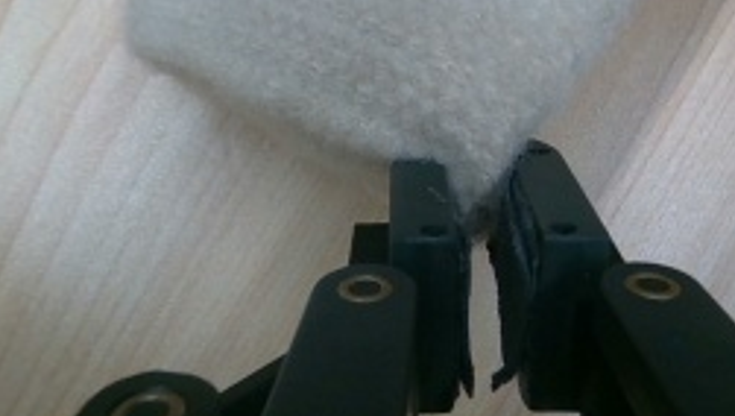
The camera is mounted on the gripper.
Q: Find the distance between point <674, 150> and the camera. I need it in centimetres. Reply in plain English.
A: The distance from the camera to point <674, 150> is 12.7 cm.
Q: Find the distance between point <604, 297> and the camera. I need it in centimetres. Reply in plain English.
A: The distance from the camera to point <604, 297> is 7.1 cm.
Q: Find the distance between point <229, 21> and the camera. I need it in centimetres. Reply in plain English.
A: The distance from the camera to point <229, 21> is 11.2 cm.
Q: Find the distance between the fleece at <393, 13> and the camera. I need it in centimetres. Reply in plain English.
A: The distance from the camera to the fleece at <393, 13> is 10.4 cm.
